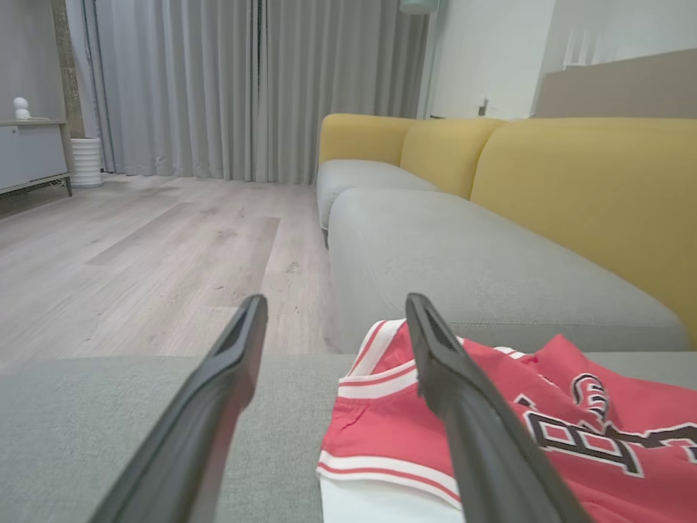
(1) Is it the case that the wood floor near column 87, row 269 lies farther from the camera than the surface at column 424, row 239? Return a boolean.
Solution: true
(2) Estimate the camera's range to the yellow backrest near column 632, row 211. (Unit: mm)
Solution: 792 millimetres
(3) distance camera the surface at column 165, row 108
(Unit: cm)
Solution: 311.7 centimetres
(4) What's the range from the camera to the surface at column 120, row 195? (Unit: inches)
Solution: 95.2 inches
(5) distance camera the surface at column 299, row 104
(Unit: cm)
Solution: 324.0 centimetres
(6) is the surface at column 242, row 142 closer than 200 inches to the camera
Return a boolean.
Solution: true
